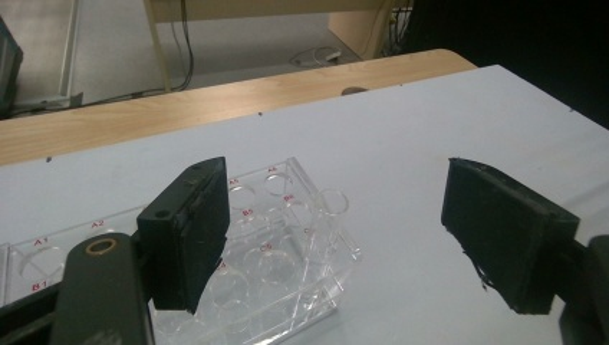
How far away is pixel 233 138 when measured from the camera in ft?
1.037

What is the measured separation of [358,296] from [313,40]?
2.094 meters

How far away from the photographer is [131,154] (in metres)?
0.289

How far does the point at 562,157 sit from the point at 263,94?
359 mm

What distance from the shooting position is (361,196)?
0.280m

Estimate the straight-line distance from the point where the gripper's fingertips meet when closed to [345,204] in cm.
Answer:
16.0

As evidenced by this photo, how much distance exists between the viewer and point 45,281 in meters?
0.136

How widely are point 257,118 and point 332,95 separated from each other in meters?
0.130

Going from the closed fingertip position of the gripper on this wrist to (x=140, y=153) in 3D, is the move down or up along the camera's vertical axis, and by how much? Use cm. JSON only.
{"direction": "up", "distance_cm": 2.6}

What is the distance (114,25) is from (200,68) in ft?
2.728

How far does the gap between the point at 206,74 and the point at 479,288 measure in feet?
5.577

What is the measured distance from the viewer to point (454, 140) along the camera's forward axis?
0.348 metres

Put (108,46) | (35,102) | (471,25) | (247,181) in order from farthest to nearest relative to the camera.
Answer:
(108,46) > (35,102) > (471,25) > (247,181)

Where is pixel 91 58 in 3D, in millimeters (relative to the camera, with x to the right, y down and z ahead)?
(-1173, -631, 1704)

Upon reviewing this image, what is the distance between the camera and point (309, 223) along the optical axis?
0.557 ft

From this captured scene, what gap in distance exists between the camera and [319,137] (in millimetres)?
330

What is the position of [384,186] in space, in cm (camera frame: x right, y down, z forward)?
(7.5, 1.2, 29.1)

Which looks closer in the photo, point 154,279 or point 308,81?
point 154,279

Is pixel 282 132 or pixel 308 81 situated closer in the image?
pixel 282 132

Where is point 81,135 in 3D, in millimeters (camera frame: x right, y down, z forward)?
(-236, -39, 328)

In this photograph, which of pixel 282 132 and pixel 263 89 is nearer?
pixel 282 132

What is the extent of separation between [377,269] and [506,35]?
1110 millimetres

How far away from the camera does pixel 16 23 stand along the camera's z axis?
6.153 feet

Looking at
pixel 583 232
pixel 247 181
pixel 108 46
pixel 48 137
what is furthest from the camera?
pixel 108 46

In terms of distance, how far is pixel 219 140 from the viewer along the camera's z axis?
312 mm

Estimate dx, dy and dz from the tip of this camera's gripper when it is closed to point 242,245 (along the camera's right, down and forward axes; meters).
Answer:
(-0.041, 0.029, 0.044)

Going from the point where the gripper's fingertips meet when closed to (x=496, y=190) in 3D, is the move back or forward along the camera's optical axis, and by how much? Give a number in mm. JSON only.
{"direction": "back", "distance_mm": 35}
